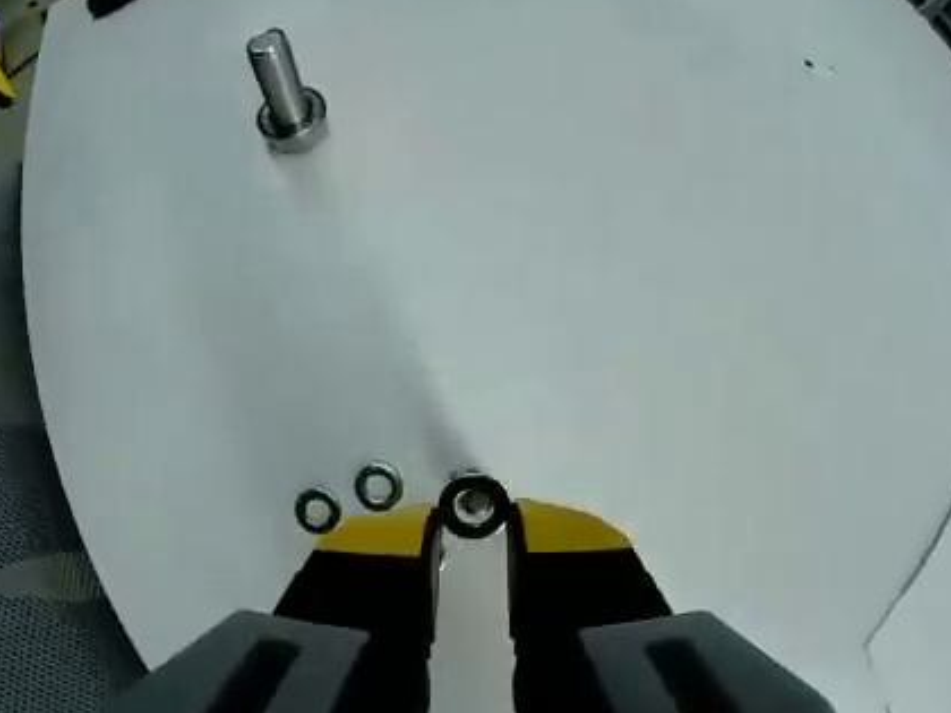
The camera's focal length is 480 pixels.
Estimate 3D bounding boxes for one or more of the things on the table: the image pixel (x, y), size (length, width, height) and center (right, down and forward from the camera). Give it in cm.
silver metal bolt: [293, 114], [3.4, 2.6, 6.9], [-9.1, -12.0, 19.0] cm

